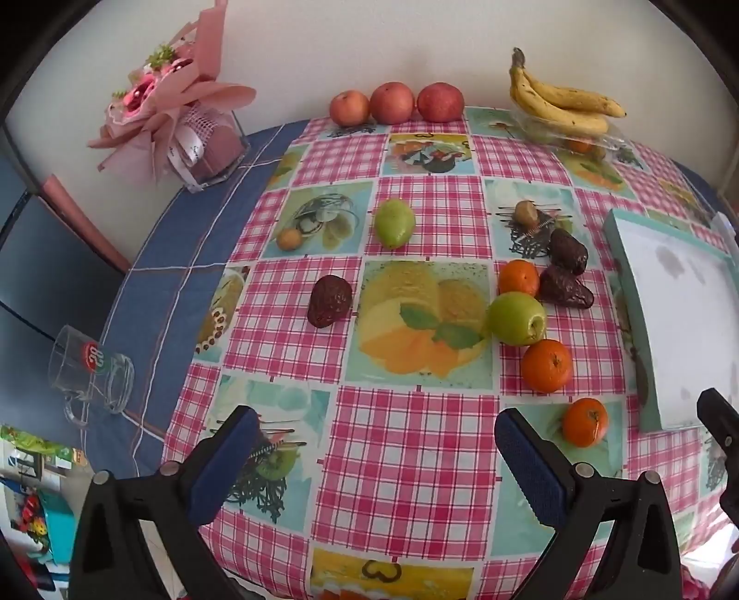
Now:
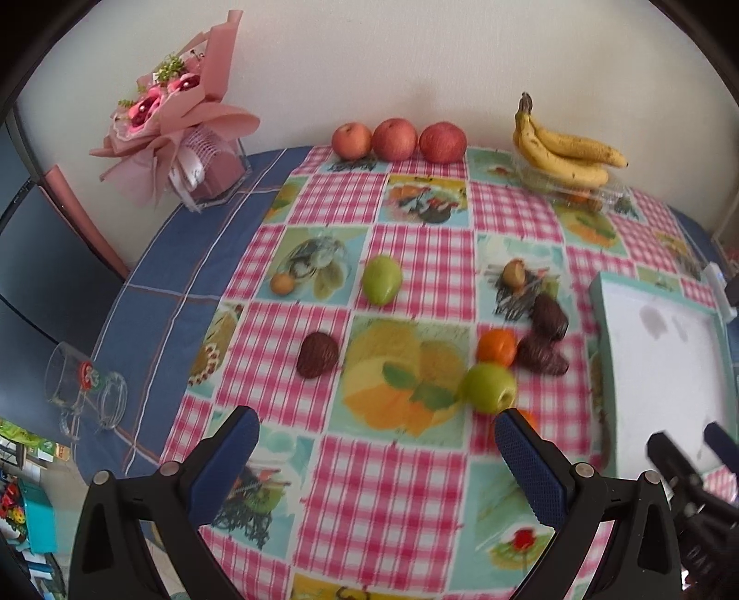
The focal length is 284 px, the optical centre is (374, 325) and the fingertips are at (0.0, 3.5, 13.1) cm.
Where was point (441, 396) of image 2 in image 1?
[465, 334]
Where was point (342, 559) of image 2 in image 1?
[368, 526]
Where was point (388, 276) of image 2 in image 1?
[401, 217]
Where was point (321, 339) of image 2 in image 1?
[332, 282]
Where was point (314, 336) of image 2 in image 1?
[325, 280]
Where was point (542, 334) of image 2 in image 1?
[562, 266]
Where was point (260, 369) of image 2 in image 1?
[270, 326]
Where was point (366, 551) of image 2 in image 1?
[394, 515]
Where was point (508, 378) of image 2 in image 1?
[536, 304]
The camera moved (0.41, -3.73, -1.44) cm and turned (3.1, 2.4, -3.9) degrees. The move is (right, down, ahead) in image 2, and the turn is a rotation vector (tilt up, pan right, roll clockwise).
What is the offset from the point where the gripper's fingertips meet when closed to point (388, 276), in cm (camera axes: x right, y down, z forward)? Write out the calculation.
Same point in image 1: (401, 217)
Lens distortion: too large to triangulate
Depth ~ 26.0 cm
Right of the camera = (x - centre x) * depth / focal length = (388 - 374) * 26.0 / 284 = 1.3 cm
Down from the camera = (y - centre y) * depth / focal length = (276 - 325) * 26.0 / 284 = -4.5 cm
Offset = (right, down, depth) - fingertips = (1.3, -4.5, 26.0) - (0.0, 3.5, 13.1) = (1.3, -8.0, 12.9) cm
Would the fingertips close on that exact spot? no
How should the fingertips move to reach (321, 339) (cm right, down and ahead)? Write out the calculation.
Same point in image 1: (332, 282)
Lens distortion: small
With the camera's turn undone = (332, 282) rotated by (-3.1, -2.4, 3.9) degrees = (323, 294)
Shift in y = 294 - 339 = -45 px
Pixels from centre = 294 - 325 = -31 px
Depth = (focal length * move down - pixels from centre * move ahead) / shift = (284 * (-3.73) - (-31) * (-1.44)) / (-45) = (-1059.32 - 44.64) / (-45) = -1103.96 / (-45) = 24.5 cm
Right of the camera = (x - centre x) * depth / focal length = (321 - 374) * 24.5 / 284 = -4.6 cm
Down from the camera = (y - centre y) * depth / focal length = (339 - 325) * 24.5 / 284 = 1.2 cm
Offset = (right, down, depth) - fingertips = (-4.6, 1.2, 24.5) - (0.0, 3.5, 13.1) = (-4.6, -2.3, 11.4) cm
Would the fingertips close on that exact spot? no
